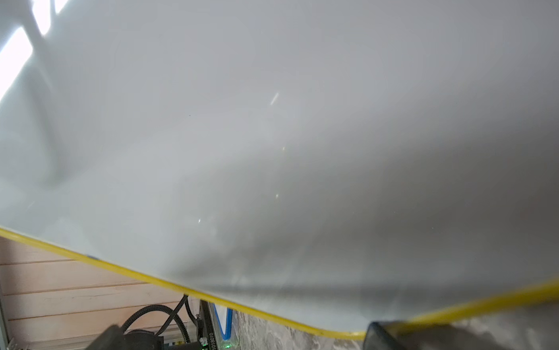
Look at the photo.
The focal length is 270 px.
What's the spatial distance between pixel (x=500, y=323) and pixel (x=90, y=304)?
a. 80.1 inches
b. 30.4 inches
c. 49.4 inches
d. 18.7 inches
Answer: b
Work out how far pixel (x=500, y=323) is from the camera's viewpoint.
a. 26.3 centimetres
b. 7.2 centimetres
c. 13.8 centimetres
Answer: b
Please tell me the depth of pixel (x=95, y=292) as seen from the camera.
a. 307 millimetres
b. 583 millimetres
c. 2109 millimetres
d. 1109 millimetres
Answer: b
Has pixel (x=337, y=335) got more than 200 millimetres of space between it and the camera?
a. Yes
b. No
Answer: b
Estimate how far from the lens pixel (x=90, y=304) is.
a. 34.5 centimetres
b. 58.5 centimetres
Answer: b
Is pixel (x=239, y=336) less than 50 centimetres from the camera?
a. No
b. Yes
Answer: b
